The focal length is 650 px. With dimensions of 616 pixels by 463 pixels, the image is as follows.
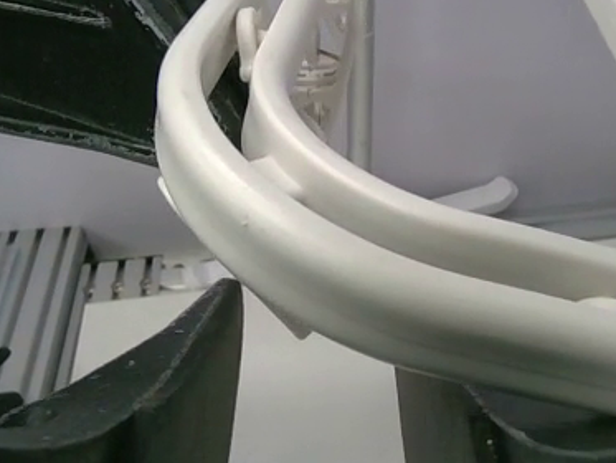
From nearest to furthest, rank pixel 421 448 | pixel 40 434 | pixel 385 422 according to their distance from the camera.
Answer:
pixel 40 434, pixel 421 448, pixel 385 422

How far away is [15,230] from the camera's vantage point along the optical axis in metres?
0.72

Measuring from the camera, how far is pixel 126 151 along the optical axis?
0.12m

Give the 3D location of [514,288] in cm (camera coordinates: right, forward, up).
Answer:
(2.4, 7.4, -0.7)

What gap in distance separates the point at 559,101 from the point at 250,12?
1.984ft

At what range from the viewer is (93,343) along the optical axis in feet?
2.03

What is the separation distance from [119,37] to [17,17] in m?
0.02

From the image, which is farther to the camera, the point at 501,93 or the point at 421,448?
the point at 501,93

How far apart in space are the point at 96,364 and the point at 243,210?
570 millimetres

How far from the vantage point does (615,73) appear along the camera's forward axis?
62.7cm

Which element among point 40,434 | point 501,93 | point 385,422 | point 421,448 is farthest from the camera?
point 501,93

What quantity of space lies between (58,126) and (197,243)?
2.050 ft

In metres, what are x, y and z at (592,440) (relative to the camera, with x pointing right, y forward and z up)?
(0.029, 0.065, -0.021)

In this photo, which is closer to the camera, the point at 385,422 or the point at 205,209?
the point at 205,209

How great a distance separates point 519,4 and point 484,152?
16.7 cm

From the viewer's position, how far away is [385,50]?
59.3cm

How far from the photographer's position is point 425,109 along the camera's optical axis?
64.4cm

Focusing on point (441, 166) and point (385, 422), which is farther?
point (441, 166)

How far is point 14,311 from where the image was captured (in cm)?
64.5

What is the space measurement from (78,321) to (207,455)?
577 mm

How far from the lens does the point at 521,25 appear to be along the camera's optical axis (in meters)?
0.59

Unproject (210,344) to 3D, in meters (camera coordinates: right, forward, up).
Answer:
(-0.016, 0.106, -0.018)

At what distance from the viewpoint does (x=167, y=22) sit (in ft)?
0.37
